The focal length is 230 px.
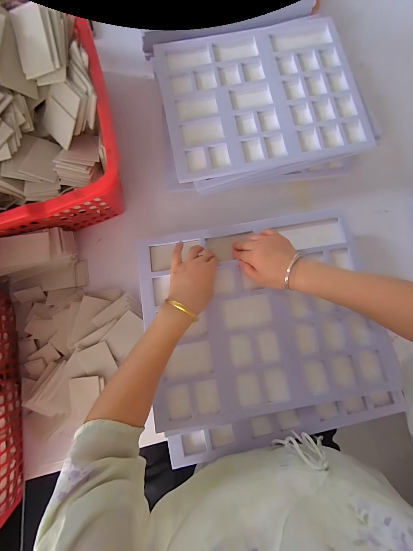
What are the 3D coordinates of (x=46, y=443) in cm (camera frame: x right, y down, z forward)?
(-30.6, 32.2, 44.8)

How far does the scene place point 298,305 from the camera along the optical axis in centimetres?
43.5

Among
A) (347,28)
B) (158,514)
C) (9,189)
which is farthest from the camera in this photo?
(347,28)

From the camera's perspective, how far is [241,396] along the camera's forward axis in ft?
1.334

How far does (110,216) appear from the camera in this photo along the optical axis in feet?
1.684

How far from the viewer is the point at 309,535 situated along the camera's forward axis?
19.7 cm

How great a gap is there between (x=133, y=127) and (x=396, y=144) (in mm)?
655

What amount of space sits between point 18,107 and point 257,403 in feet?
2.116

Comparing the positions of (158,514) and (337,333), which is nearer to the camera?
(158,514)

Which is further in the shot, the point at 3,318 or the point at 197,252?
the point at 3,318

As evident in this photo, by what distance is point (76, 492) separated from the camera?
0.244 meters

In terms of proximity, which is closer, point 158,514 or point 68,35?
point 158,514

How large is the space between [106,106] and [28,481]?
2.258 feet

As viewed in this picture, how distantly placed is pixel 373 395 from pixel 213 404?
0.944 feet

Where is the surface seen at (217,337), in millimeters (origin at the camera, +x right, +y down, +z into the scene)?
(19, 112, 424)

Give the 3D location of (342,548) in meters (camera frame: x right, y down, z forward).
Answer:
(0.107, 0.216, 0.185)

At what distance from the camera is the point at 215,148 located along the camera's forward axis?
19.76 inches

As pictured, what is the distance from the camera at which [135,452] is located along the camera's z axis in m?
0.314

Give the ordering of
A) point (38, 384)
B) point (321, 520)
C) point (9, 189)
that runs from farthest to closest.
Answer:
point (38, 384) > point (9, 189) > point (321, 520)

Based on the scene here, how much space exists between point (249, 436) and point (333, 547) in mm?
243

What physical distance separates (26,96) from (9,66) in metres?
0.040

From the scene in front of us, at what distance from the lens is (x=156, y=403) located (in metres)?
0.403

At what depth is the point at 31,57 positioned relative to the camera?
1.257 ft
